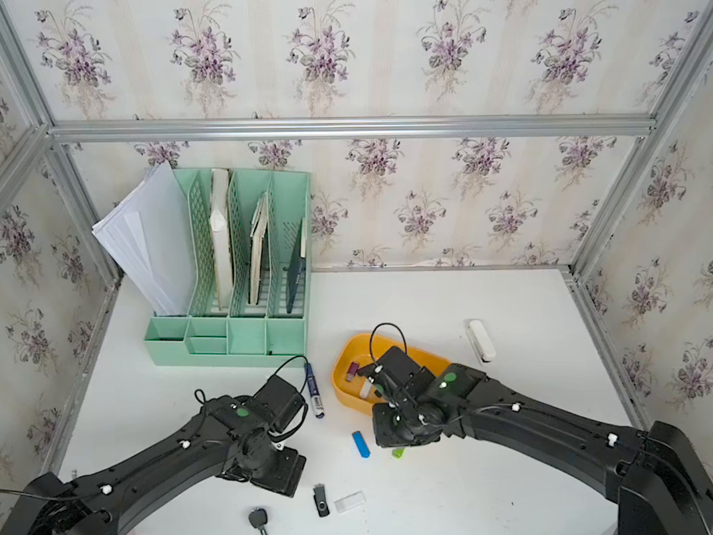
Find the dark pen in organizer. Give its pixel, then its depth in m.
(289, 301), 1.122 m
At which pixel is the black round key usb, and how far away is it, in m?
(257, 518), 0.815 m
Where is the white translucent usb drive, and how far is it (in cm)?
(352, 499), 86.7 cm
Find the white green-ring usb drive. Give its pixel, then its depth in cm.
(329, 467), 90.7 cm
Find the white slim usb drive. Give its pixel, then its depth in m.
(389, 491), 0.882 m
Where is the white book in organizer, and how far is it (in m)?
(224, 291), 1.075 m
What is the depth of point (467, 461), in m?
0.913
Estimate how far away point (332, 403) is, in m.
0.986
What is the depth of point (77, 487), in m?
0.452
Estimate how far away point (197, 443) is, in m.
0.540
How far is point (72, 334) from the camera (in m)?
1.088
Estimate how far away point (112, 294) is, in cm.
124.9
